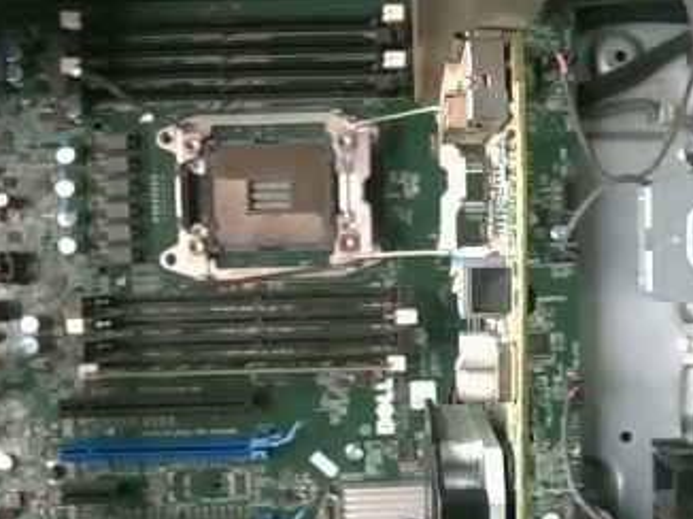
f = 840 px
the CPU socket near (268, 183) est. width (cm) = 9
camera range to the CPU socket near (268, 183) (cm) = 39
